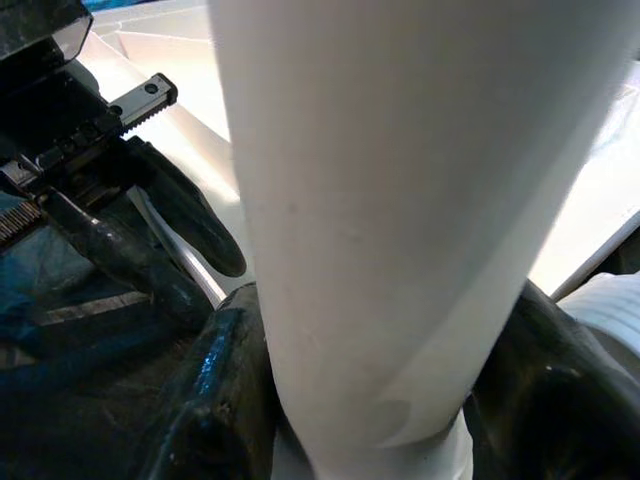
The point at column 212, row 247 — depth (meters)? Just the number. 0.164
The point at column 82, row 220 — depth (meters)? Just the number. 0.138
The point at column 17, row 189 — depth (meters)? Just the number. 0.138
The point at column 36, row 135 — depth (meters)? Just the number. 0.140
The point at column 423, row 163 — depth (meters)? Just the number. 0.047
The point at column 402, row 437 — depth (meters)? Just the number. 0.062
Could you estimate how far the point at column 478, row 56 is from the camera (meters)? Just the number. 0.040
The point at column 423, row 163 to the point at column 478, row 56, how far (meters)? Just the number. 0.012
